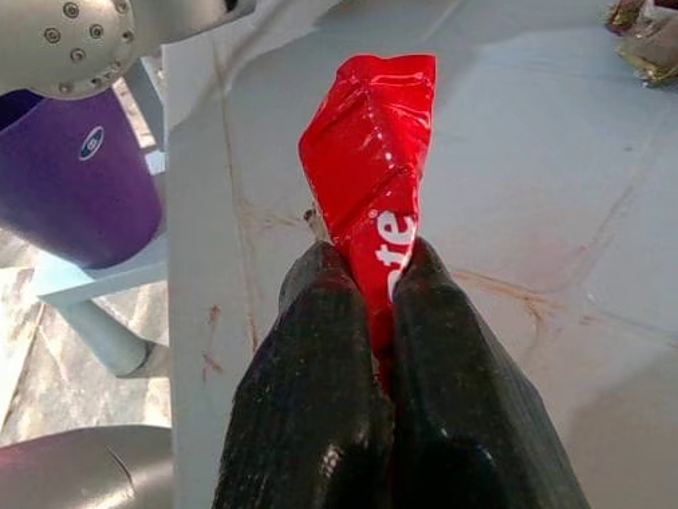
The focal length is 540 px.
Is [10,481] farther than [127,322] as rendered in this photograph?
No

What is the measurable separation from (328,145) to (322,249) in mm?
21

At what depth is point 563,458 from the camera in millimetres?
59

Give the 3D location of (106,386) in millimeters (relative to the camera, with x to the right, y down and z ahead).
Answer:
(-404, 229, 938)

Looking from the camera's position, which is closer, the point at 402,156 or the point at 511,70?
the point at 402,156

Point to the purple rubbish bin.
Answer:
[51, 160]

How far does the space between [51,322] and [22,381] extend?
0.368 feet

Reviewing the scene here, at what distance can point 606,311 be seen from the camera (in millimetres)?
143

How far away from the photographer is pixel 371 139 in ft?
0.287

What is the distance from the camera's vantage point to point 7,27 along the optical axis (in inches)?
7.63

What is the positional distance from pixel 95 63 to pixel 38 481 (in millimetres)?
274

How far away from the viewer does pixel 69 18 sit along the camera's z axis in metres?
0.202

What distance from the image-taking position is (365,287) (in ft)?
0.254

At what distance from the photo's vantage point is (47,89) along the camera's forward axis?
22.0 centimetres

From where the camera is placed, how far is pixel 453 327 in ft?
0.212

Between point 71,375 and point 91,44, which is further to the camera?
point 71,375

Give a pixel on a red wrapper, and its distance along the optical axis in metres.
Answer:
(371, 174), 0.085 metres

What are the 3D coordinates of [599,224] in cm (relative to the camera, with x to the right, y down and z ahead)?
(7.7, -0.9, 16.4)
